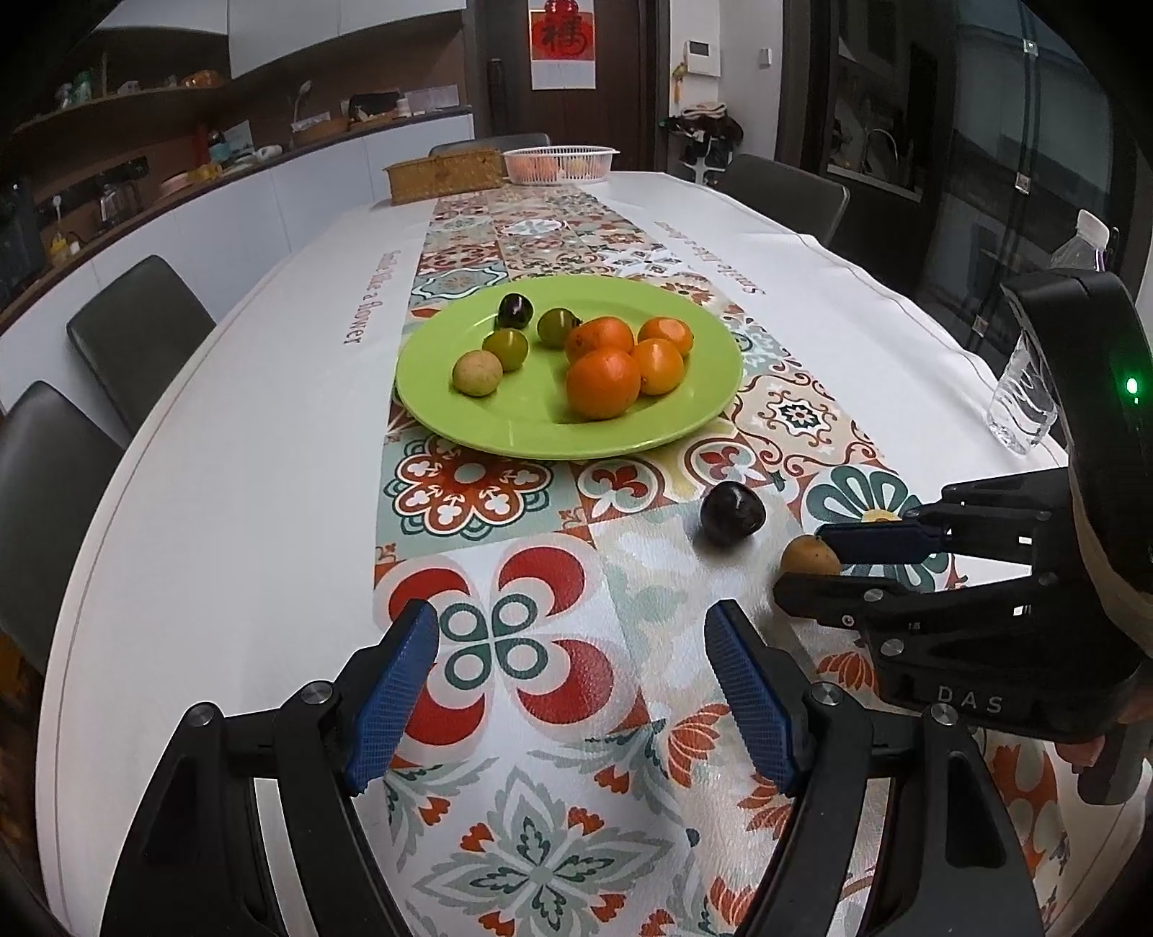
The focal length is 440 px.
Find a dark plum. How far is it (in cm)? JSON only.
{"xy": [733, 510], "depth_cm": 17.7}
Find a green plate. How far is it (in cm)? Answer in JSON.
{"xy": [462, 419], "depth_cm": 22.7}
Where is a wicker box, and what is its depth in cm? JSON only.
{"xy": [444, 177], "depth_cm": 76.9}
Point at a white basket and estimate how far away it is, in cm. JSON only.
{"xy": [561, 163], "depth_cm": 78.1}
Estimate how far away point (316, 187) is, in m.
1.311
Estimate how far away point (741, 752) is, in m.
0.130
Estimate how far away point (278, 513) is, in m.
0.209
